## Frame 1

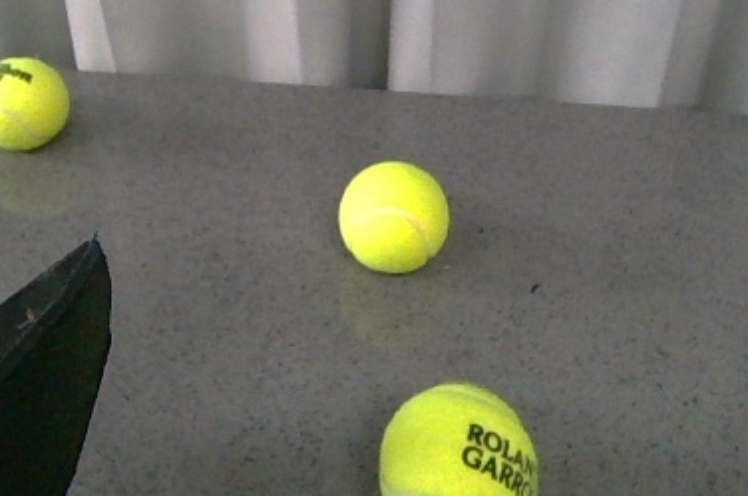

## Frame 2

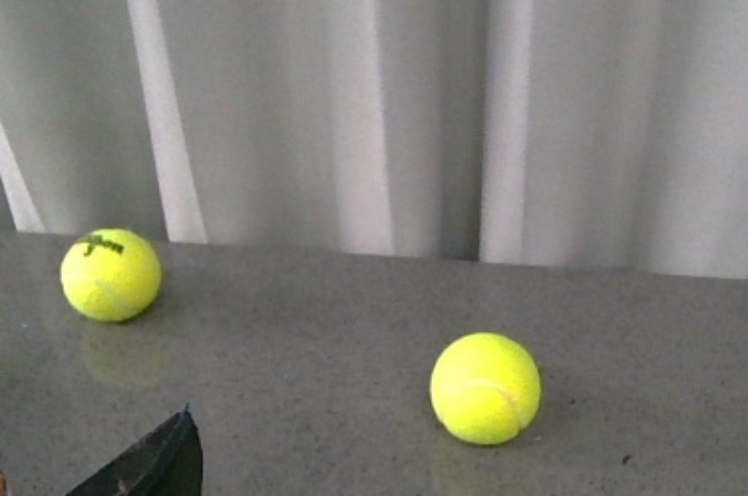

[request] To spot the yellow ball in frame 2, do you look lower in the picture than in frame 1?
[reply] Yes.
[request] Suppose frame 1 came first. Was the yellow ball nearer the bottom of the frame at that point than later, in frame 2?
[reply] No.
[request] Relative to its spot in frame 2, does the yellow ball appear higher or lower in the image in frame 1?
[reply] Higher.
